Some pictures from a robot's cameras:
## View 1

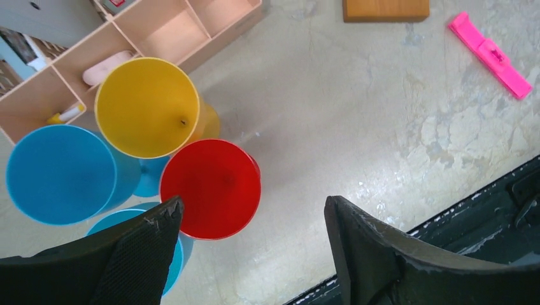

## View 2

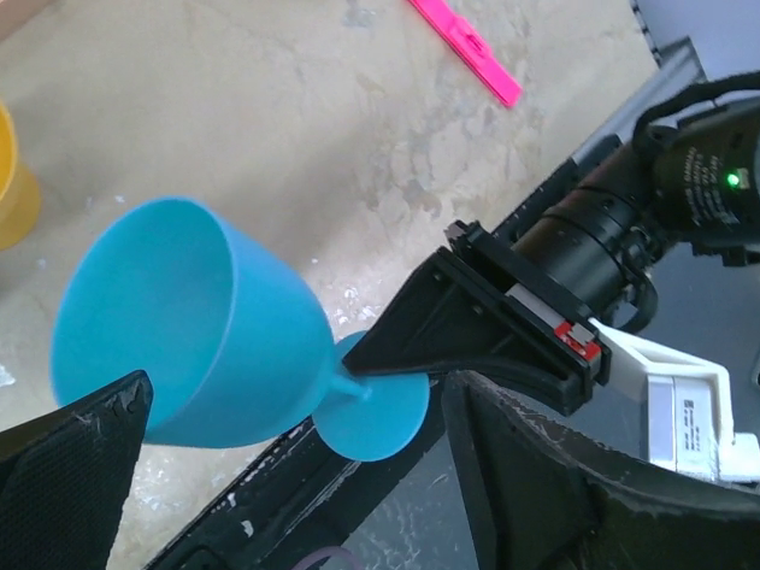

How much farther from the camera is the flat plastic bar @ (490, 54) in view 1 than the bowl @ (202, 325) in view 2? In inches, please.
7.7 in

